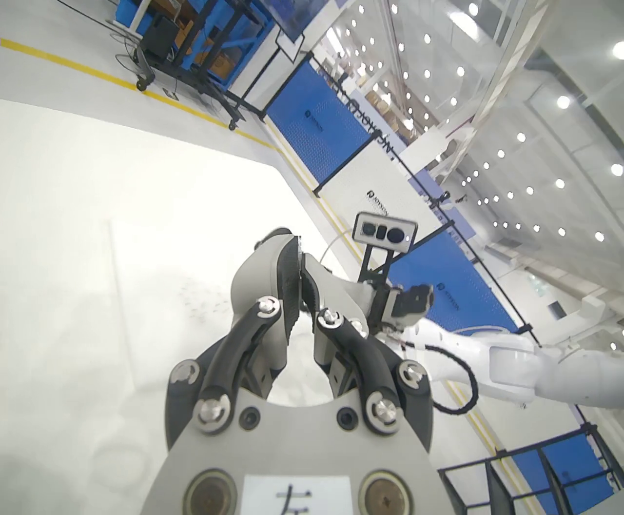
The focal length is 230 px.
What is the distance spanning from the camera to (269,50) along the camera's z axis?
2.609m

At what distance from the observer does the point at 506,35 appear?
3650 mm

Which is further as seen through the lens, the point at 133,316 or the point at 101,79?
the point at 101,79

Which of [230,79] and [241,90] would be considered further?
[241,90]

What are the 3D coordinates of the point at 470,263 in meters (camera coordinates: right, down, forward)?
(1.932, 0.057, 2.618)

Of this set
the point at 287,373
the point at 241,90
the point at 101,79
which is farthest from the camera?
the point at 241,90

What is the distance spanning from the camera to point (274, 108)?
10.754ft

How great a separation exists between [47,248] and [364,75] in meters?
7.659

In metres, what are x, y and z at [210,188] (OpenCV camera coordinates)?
(-0.182, -0.136, 0.456)

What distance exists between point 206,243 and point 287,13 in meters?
2.573

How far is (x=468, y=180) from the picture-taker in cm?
606.9

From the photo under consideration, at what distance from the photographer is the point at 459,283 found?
2.708 meters

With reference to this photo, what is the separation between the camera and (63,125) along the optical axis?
0.929 ft

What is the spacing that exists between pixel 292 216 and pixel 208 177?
27.1cm

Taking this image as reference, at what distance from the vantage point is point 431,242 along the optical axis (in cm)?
276.9

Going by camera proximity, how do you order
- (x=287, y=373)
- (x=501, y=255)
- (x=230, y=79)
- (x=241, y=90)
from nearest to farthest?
(x=287, y=373)
(x=230, y=79)
(x=241, y=90)
(x=501, y=255)

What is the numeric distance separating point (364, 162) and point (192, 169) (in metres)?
2.857

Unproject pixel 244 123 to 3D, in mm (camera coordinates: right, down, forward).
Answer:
(-709, -1655, 2826)

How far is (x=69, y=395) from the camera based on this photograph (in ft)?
0.565

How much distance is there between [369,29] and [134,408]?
318.66 inches

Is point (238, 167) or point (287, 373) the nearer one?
point (287, 373)

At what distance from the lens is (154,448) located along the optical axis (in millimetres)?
196

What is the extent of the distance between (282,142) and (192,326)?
11.584ft
